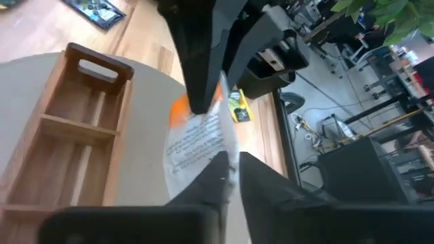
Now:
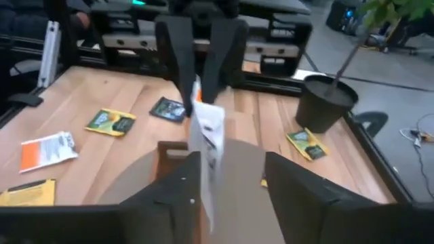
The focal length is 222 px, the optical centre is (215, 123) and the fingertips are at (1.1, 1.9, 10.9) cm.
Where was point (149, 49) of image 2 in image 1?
out of view
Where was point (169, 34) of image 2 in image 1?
out of view
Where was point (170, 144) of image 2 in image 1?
[88, 53]
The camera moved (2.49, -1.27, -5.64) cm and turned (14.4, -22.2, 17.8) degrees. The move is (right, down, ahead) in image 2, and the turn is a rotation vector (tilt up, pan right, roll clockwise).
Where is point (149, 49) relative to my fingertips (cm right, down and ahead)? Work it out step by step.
In image 1: out of view, so can't triangulate
Depth by eye ≈ 19.9 cm
Right of the camera = (x − centre x) × depth / focal length = (149 − 215) × 19.9 / 222 = -5.9 cm
Down from the camera = (y − centre y) × depth / focal length = (49 − 123) × 19.9 / 222 = -6.6 cm
From the fingertips = (right, down, depth) − fingertips = (-5.9, -6.6, 19.9) − (1.1, 1.9, 10.9) = (-7.0, -8.5, 9.0) cm
Is that point where the fingertips would close? no
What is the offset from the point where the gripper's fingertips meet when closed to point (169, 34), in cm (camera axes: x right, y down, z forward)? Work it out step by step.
In image 1: out of view, so can't triangulate
Depth by eye ≈ 16.9 cm
Right of the camera = (x − centre x) × depth / focal length = (169 − 215) × 16.9 / 222 = -3.5 cm
Down from the camera = (y − centre y) × depth / focal length = (34 − 123) × 16.9 / 222 = -6.8 cm
From the fingertips = (right, down, depth) − fingertips = (-3.5, -6.8, 16.9) − (1.1, 1.9, 10.9) = (-4.6, -8.7, 6.0) cm
Is that point where the fingertips would close? no
